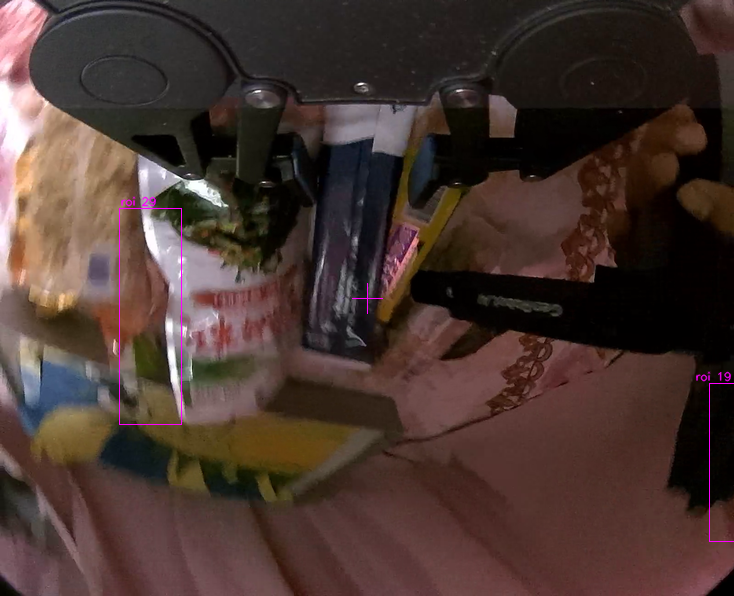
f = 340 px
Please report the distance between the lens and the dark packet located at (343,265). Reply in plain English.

Approximately 17.3 centimetres.

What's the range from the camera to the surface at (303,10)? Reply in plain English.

Somewhere near 3.7 centimetres.

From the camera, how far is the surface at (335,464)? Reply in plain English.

It's about 34.9 centimetres away.

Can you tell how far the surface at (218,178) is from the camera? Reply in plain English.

I'd say 11.2 centimetres.

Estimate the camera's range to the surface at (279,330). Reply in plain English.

Its depth is about 17.5 centimetres.

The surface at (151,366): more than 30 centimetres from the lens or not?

Nope.

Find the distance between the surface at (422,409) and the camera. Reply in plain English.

Looks like 31.9 centimetres.

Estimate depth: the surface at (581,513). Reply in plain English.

That's 32.2 centimetres.

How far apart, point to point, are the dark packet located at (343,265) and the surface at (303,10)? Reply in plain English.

Around 14.0 centimetres.

